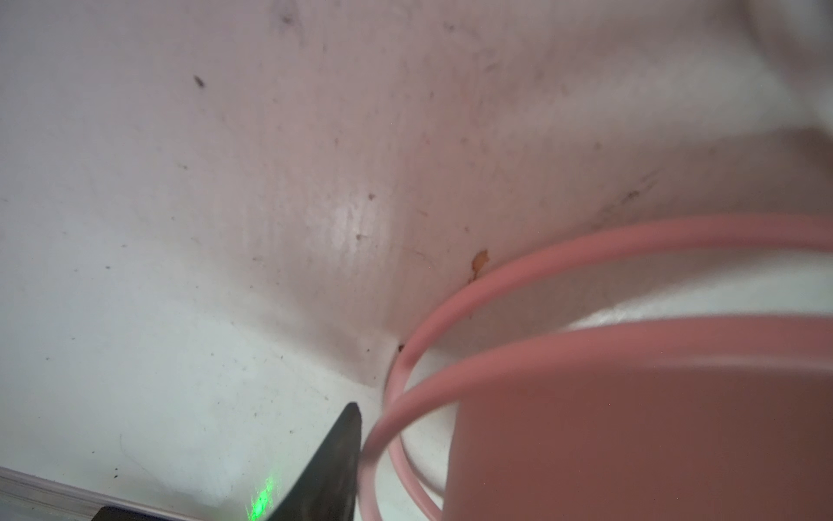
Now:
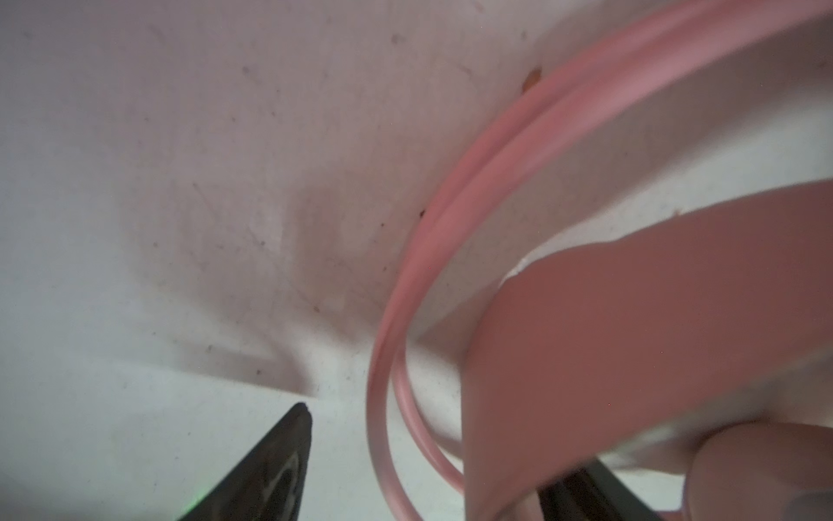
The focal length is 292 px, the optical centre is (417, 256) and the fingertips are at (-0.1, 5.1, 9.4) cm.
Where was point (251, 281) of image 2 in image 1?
[278, 379]
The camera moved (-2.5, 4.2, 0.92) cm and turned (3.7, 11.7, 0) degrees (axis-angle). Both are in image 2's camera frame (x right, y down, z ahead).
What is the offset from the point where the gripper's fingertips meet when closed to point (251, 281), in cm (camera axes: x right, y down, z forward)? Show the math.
Match in image 1: (278, 379)
Lens distortion: small
Without the rotation = (278, 379) rotated by (-3.7, -11.7, 0) degrees = (189, 421)
Shift in y = 421 − 281 = 140 px
Pixels from centre = 421 − 256 = 165 px
Depth = (focal length × move down − pixels from centre × move ahead) ÷ shift = (292 × 4.2 − 165 × 0.92) ÷ 140 = (1226.4 − 151.8) ÷ 140 = 1074.6 ÷ 140 = 7.7 cm
Right of the camera = (x − centre x) × depth ÷ focal length = (251 − 417) × 7.7 ÷ 292 = -4.4 cm
Down from the camera = (y − centre y) × depth ÷ focal length = (281 − 256) × 7.7 ÷ 292 = 0.7 cm
Offset = (right, down, depth) − fingertips = (-4.4, 0.7, 7.7) − (-0.1, 5.1, 9.4) = (-4.3, -4.4, -1.7) cm
Would closing now pinch that exact spot? no
